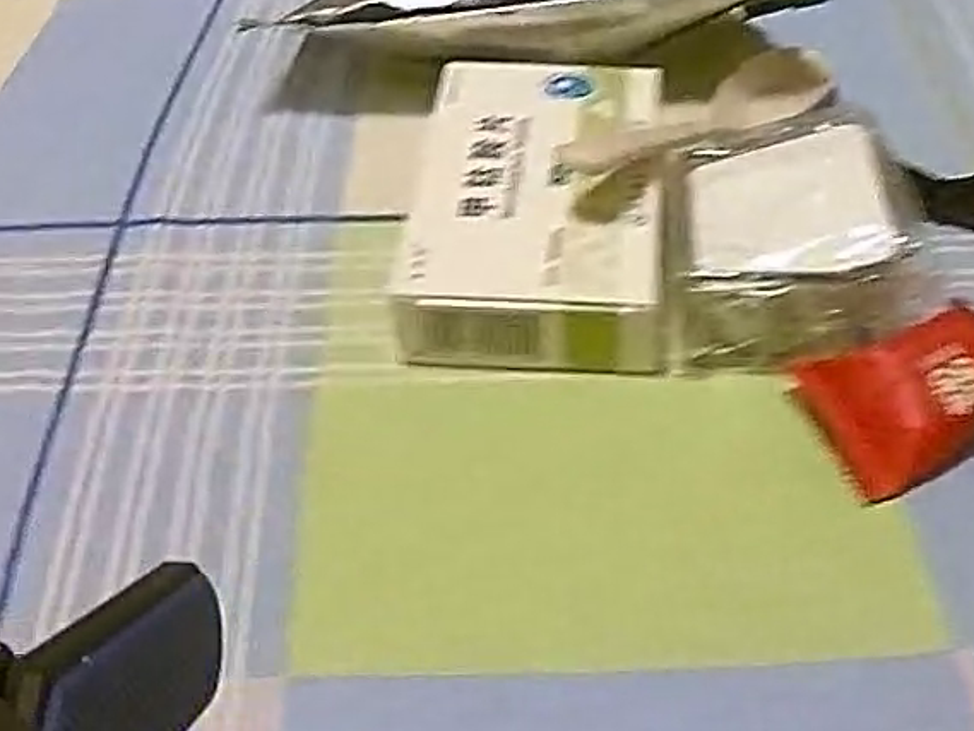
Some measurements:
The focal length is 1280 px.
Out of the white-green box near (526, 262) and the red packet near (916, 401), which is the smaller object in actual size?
The red packet.
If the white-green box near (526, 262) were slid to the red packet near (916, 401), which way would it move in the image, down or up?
Down.
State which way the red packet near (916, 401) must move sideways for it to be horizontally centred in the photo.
Left.
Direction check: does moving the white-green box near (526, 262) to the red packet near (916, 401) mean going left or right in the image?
Right.
